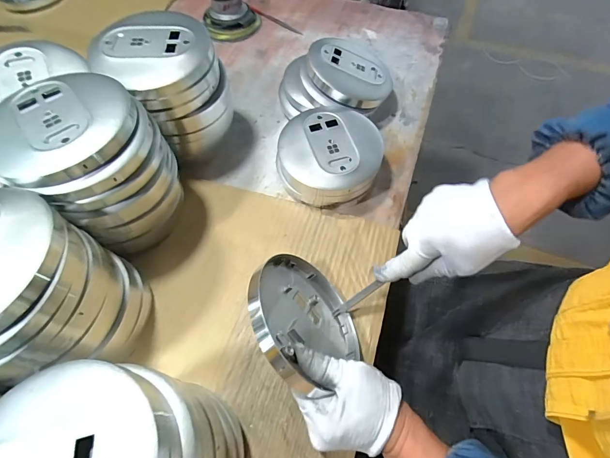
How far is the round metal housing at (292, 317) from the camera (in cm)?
34.6
